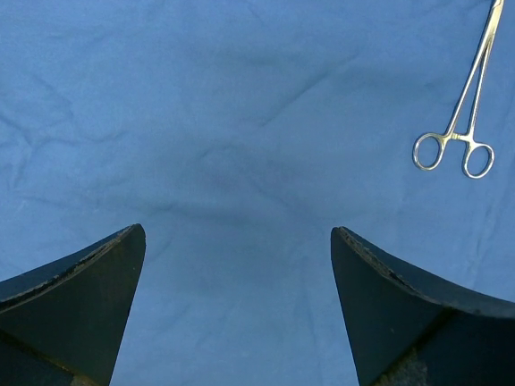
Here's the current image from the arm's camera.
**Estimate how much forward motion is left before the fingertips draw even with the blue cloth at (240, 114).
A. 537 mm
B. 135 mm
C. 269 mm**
B.

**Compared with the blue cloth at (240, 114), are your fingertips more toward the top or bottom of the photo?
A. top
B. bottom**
B.

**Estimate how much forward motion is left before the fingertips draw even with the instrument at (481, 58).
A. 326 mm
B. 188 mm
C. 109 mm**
B.

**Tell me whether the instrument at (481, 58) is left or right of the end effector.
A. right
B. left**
A.

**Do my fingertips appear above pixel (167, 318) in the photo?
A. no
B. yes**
B.

